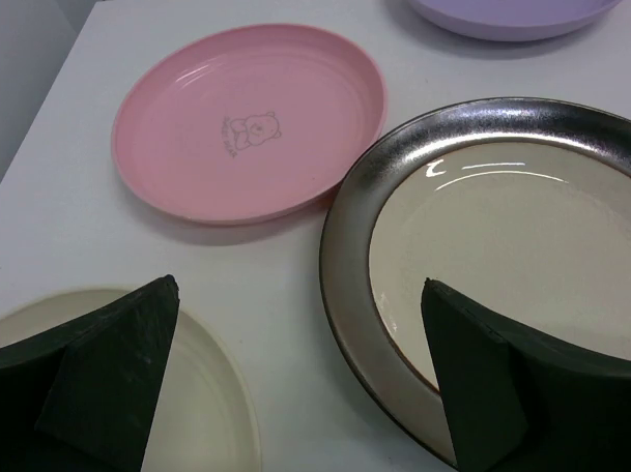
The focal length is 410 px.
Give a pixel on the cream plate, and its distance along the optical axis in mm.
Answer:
(202,406), 200 mm

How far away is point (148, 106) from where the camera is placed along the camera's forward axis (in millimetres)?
327

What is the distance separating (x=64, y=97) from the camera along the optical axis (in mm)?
370

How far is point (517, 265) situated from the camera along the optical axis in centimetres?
22.8

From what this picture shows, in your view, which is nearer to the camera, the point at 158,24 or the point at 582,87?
the point at 582,87

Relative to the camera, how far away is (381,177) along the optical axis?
0.252 m

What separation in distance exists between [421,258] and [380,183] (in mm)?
52

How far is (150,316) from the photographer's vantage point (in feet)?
0.406

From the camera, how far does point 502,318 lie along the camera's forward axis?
104 millimetres

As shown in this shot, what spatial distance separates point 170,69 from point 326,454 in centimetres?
31.3

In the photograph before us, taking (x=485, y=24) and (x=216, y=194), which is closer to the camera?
(x=216, y=194)

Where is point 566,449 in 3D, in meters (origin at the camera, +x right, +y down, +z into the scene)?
(0.042, 0.035, 0.066)

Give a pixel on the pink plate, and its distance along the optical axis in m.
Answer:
[249, 131], 0.308 m

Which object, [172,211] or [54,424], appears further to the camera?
[172,211]

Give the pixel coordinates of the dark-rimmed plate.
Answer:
[482, 240]

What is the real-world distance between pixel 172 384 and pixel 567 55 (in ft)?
1.213

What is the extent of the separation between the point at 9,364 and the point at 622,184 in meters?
0.307

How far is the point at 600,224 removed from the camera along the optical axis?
0.235 meters

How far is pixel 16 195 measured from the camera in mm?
310

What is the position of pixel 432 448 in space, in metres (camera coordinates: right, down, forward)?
(0.047, 0.086, 0.162)
